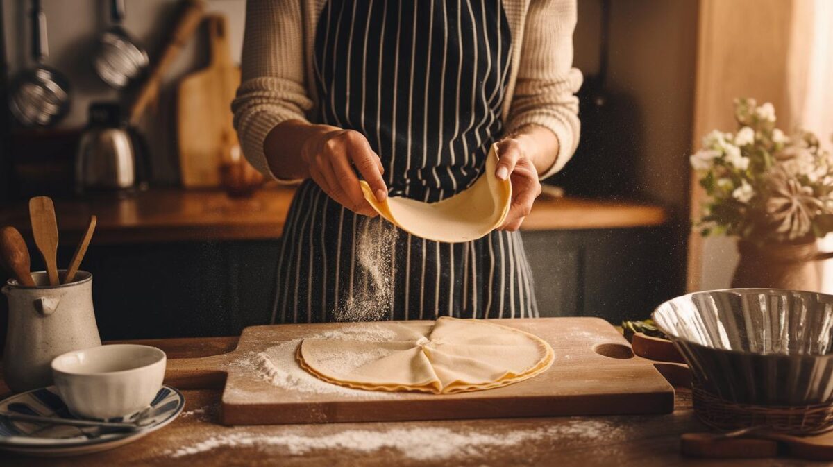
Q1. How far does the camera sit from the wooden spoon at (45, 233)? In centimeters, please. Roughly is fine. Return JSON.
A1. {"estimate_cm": 120}

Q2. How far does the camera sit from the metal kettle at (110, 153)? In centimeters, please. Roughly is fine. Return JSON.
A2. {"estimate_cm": 219}

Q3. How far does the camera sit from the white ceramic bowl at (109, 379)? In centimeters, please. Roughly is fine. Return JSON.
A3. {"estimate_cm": 106}

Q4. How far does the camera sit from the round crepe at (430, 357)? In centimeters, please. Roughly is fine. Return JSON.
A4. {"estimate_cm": 125}

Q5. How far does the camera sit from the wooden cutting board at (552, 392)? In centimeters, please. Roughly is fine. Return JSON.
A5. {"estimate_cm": 116}

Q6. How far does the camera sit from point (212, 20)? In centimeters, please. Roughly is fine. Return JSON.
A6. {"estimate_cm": 231}

